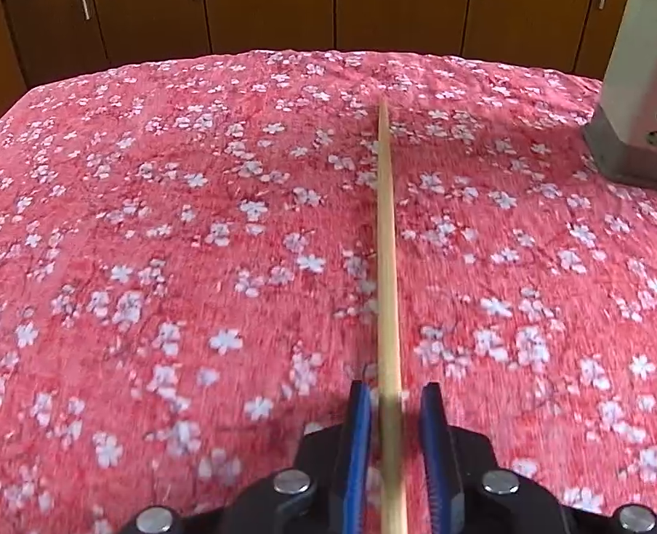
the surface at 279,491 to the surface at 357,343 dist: 73 mm.
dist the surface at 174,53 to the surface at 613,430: 1448 mm.
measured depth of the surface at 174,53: 1227 mm.
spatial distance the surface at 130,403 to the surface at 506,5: 1338 mm.
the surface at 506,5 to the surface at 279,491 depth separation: 977 mm.
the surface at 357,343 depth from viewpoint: 141 mm.
